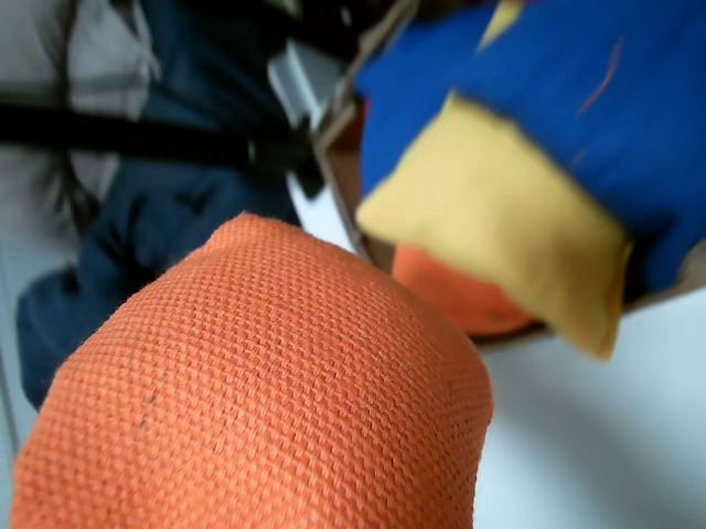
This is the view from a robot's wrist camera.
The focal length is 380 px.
I'd like the distance from the camera to the spot at (511, 215).
142 millimetres

which one is more distant the spot at (513, 191) or the spot at (692, 508)
the spot at (692, 508)

How far from the spot at (662, 466) is the spot at (340, 180)?
261 millimetres

What's nearer the camera in this picture, the spot at (658, 503) or the spot at (340, 180)?
the spot at (658, 503)

If I'm looking through this camera, how far away is the spot at (608, 396)?
206 millimetres

At what distance from the camera does the spot at (662, 466) appear?
194 millimetres

What's the length of the vector from the spot at (511, 215) to the spot at (692, 508)?
187 millimetres

